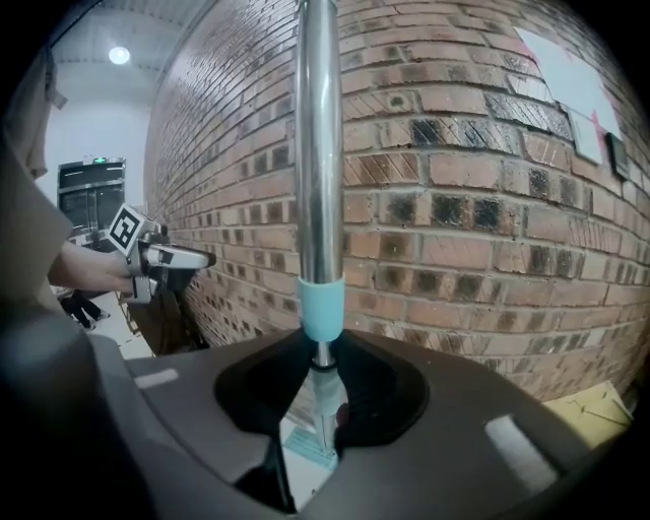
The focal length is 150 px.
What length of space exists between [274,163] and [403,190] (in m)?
0.276

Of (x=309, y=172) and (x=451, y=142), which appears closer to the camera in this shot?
(x=309, y=172)

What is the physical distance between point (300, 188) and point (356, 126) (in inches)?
9.82

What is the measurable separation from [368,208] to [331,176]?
0.199 metres

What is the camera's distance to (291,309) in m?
0.392

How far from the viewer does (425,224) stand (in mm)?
212

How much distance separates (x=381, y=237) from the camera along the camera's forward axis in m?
0.248

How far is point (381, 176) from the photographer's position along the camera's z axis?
0.224 meters

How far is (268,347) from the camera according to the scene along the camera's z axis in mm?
68

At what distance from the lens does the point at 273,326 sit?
0.455 m

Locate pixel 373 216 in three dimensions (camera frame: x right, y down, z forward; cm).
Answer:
(7.9, -6.3, 24.6)

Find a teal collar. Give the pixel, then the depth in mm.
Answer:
(318,310), 82 mm

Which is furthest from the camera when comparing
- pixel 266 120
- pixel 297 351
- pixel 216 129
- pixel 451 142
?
pixel 216 129

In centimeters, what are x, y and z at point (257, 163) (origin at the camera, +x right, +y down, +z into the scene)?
(-17.0, -22.8, 33.1)

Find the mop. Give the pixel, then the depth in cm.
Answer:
[318, 152], 6.0 cm

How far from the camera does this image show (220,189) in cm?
42.9

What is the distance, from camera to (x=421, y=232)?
0.216m

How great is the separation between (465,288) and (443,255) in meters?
0.073

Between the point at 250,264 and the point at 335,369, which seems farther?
the point at 250,264
